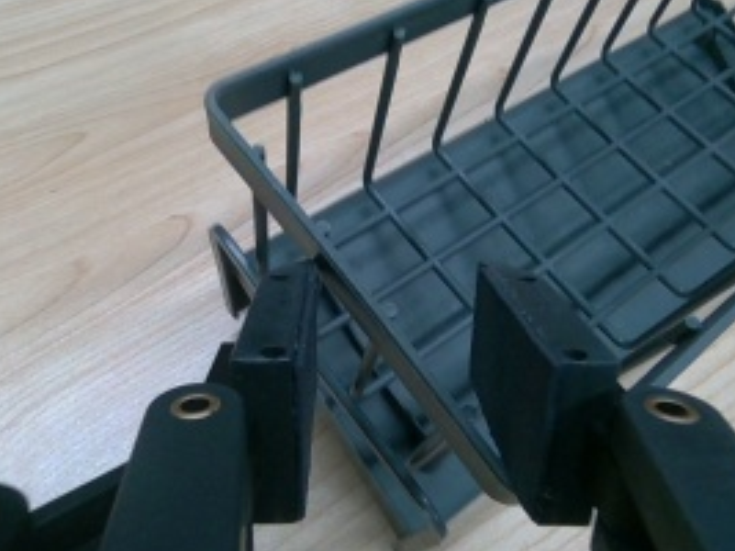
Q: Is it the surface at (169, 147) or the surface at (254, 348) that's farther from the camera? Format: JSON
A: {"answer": "surface at (169, 147)"}
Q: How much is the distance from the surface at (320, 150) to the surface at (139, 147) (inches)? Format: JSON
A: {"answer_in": 3.0}
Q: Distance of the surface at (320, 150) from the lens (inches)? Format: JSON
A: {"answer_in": 10.0}
